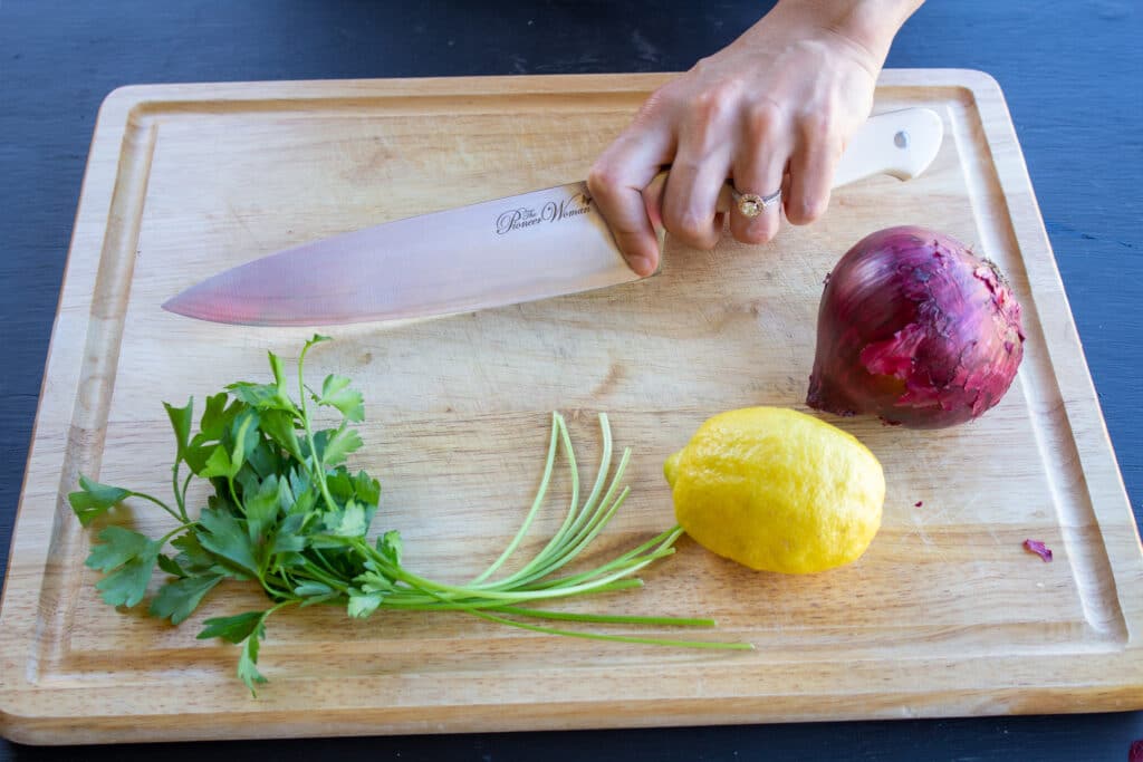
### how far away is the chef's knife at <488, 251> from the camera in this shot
60.2 cm

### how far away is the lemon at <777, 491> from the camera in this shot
51.5 cm

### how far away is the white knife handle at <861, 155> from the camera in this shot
61.7 cm

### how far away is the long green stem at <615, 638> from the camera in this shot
53.6 cm

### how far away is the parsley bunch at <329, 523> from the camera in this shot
51.0 cm

